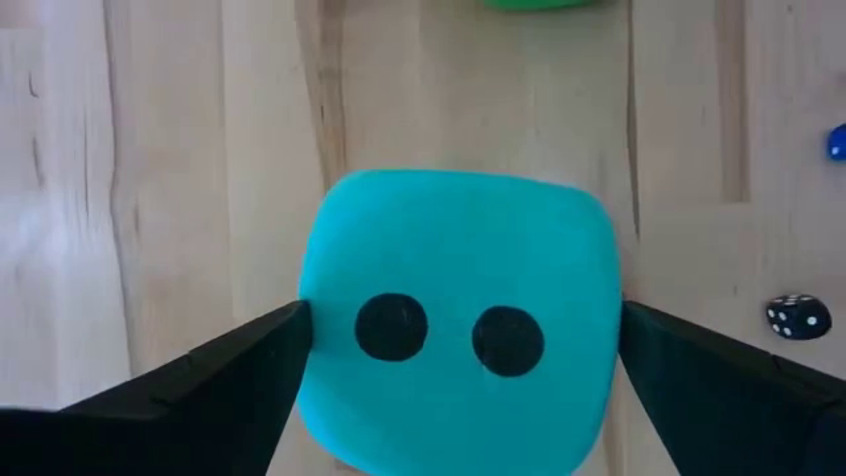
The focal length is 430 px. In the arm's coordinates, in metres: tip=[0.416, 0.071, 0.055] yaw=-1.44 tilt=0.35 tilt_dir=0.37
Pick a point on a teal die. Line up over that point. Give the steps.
Teal die: at (461, 265)
Spot straight below the gripper: (466, 316)
Error right in the image ≈ -0.001 m
Error up in the image ≈ 0.013 m
Image right, in the arm's axes = (cos(yaw), sin(yaw)) = (cos(-1.44), sin(-1.44)) = (0.130, -0.991)
Image up, in the arm's axes = (-sin(yaw), cos(yaw)) = (0.991, 0.130)
Move = error right × image right + error up × image up = -0.001 × (0.130, -0.991) + 0.013 × (0.991, 0.130) = (0.013, 0.003) m
Target = tip + move = (0.416, 0.071) + (0.013, 0.003) = (0.429, 0.074) m
Length of the move = √(0.013² + 0.003²) = 0.013 m
Lined up before moving (within 0.02 m)? 0.013 < 0.02, so yes
